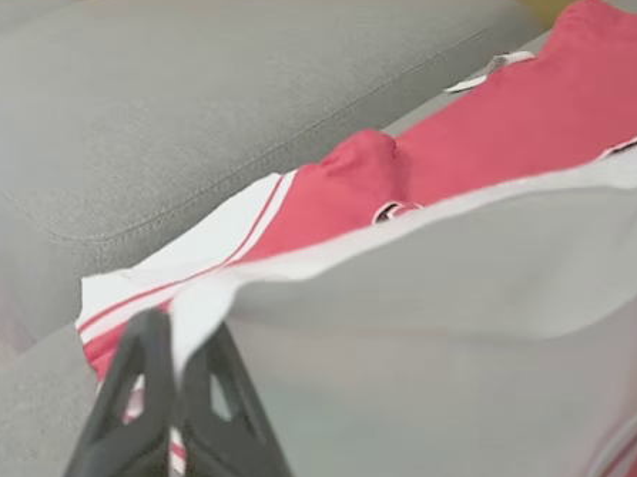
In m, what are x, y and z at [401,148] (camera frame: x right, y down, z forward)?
(0.044, -0.050, 0.408)

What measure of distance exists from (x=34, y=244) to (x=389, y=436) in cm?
52.5

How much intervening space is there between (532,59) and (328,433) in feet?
1.368

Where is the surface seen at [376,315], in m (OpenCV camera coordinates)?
(0.008, 0.012, 0.110)

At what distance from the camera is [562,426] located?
0.135 m

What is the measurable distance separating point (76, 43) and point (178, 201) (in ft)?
1.862

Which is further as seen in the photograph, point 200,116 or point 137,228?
point 200,116

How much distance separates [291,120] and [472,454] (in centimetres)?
50.1

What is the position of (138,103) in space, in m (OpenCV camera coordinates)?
(-0.178, -0.136, 0.680)

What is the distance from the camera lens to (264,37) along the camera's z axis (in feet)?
2.452

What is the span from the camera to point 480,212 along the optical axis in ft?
0.378

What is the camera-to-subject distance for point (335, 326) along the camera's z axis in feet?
0.352

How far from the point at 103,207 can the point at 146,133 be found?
100 mm

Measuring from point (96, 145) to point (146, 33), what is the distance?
13.71 inches

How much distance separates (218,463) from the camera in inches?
2.94

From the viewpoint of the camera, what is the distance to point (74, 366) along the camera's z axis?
1.055 ft

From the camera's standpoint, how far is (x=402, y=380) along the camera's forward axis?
0.377ft

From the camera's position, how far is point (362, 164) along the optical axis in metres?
0.380

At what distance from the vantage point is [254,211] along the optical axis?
1.256 feet
